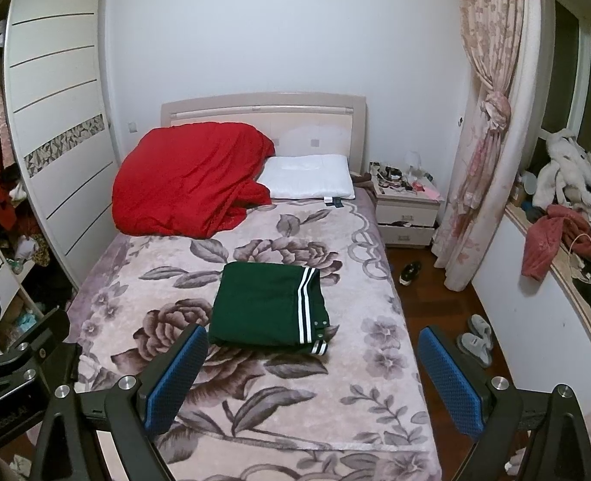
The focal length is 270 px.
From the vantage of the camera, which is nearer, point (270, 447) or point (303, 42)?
point (270, 447)

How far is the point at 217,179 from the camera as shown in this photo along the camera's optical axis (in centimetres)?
148.2

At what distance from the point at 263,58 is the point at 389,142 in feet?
3.65

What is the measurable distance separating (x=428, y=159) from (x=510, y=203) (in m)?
0.79

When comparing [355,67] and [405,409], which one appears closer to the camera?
[405,409]

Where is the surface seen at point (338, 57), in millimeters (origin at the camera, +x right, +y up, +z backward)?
(264, 1243, -1467)

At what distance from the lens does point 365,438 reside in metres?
0.63

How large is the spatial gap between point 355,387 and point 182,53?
2205 mm

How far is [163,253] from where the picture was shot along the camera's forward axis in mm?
1301

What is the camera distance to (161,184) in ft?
4.70

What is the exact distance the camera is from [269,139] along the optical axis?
1803mm

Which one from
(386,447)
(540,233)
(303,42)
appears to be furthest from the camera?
(303,42)

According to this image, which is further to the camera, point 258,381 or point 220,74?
point 220,74

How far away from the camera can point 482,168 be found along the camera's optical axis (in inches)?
48.21

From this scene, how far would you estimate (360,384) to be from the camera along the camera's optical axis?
31.15 inches

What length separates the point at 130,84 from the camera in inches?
59.43

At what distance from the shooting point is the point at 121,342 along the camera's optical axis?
880 millimetres

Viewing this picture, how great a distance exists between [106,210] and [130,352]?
133.6 centimetres

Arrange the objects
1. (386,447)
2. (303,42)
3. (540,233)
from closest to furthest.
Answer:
(386,447) < (540,233) < (303,42)

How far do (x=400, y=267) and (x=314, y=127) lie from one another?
120.1 cm

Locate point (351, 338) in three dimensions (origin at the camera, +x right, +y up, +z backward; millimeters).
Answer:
(209, -375, -948)

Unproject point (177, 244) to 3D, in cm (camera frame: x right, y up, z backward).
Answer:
(-65.0, -1.8, -135.8)

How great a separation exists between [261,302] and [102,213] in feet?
5.21
